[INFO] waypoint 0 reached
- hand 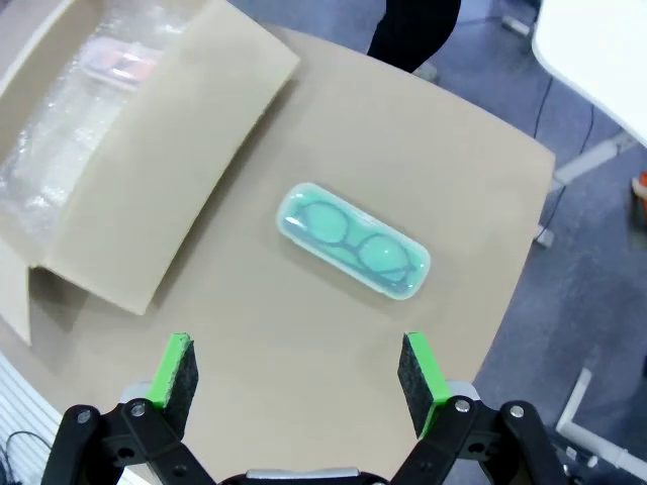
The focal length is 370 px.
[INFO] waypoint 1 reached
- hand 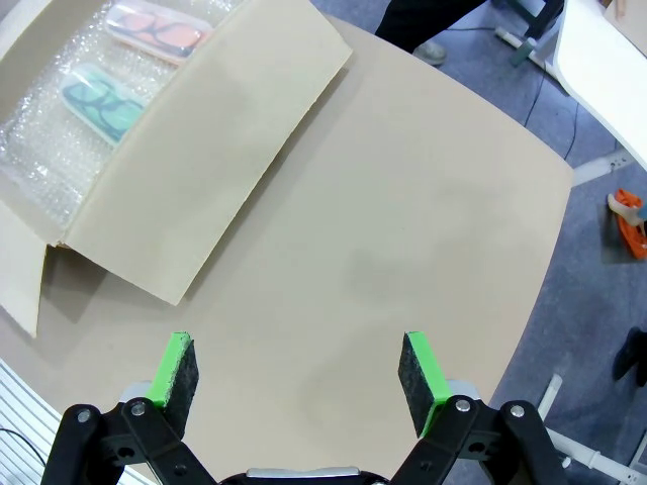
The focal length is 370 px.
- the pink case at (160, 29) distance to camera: 356 mm
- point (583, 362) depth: 1342 mm
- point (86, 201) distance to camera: 261 mm
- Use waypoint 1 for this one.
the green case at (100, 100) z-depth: 353 mm
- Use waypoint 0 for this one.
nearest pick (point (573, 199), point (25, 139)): point (25, 139)
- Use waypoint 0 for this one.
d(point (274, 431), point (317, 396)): 64 mm
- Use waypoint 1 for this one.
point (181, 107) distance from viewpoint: 290 mm
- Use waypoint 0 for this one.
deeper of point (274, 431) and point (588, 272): point (588, 272)
